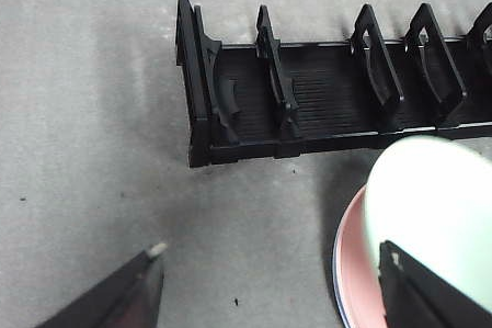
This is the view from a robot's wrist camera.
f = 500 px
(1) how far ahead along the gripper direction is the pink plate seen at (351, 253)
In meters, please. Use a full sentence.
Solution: The approach-axis offset between the TCP and the pink plate seen at (351, 253) is 0.233 m.
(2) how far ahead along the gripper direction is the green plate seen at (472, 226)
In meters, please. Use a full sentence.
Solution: The approach-axis offset between the TCP and the green plate seen at (472, 226) is 0.237 m.
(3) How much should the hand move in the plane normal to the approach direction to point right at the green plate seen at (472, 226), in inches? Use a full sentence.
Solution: The sideways and vertical offset from the gripper's axis to the green plate seen at (472, 226) is 6.1 in to the right and 5.1 in down.
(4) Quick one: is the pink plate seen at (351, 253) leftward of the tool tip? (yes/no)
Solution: no
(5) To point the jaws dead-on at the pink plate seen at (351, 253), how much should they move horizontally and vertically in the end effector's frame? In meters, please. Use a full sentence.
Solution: The in-plane displacement from the gripper axis to the pink plate seen at (351, 253) amounts to 0.062 m to the right and 0.153 m down.
